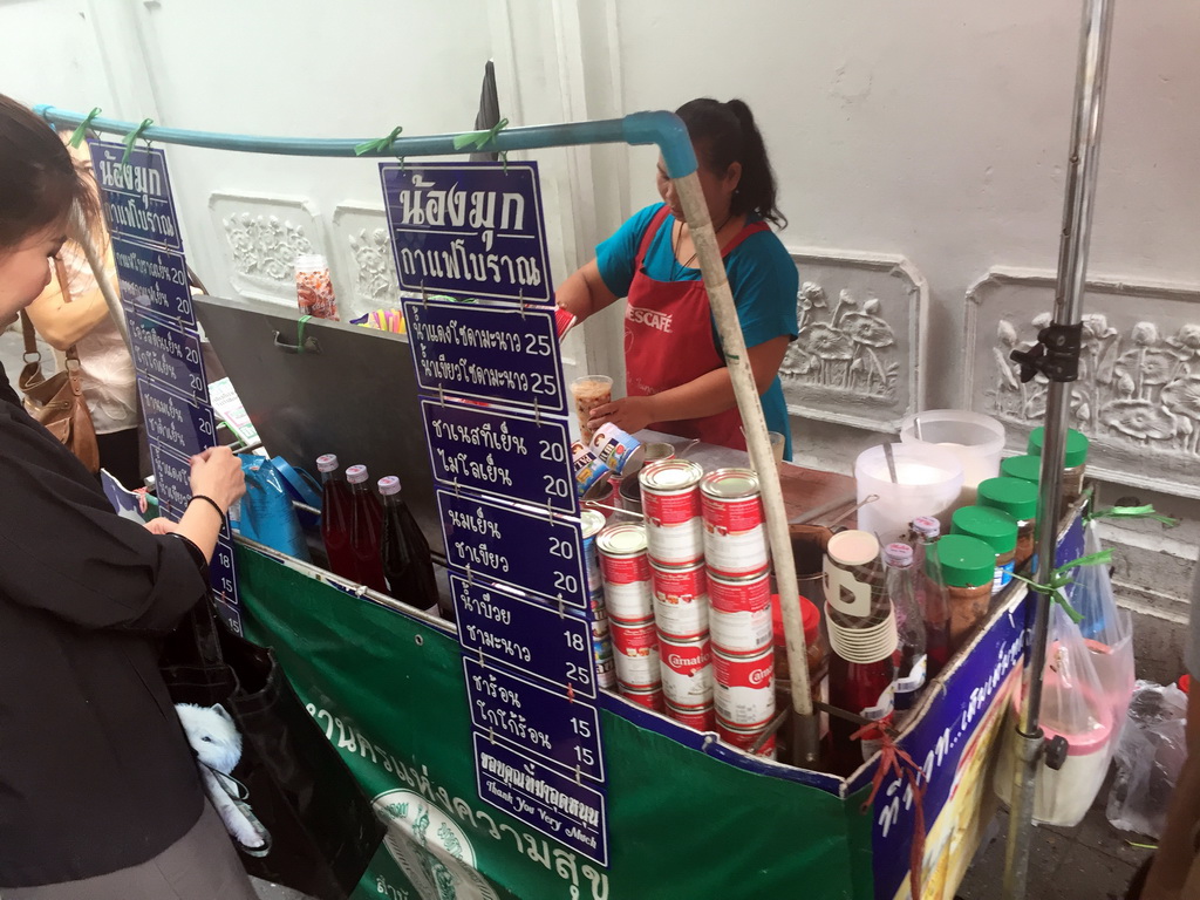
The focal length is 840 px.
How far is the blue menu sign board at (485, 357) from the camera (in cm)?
102.9
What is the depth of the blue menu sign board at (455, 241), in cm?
98.9
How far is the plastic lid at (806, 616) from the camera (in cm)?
108.9
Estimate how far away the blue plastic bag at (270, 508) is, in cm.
164.9
